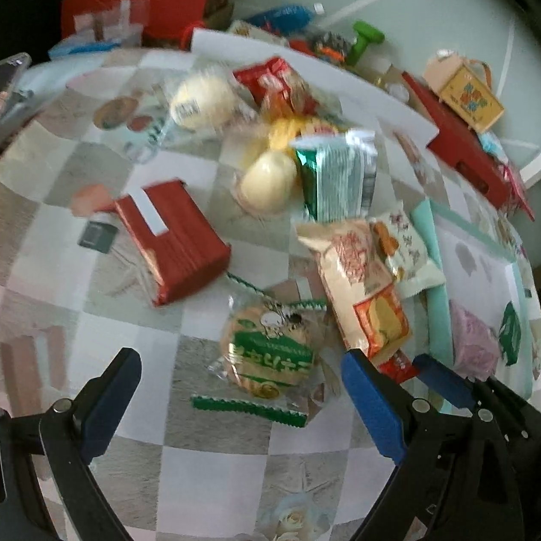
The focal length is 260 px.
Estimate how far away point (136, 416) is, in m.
0.124
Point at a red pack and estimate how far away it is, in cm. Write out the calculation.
Location: (184, 254)
Opposite edges: (140, 251), (209, 224)
Size in the image = √((209 − 140)² + (251 − 224)²) = 74 px
Physical size ≈ 4.0 cm
Depth = focal length × physical size ÷ size in the image = 260 × 4.0 ÷ 74 = 14.1 cm
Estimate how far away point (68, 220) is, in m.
0.149
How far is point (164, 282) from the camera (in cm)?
12.8
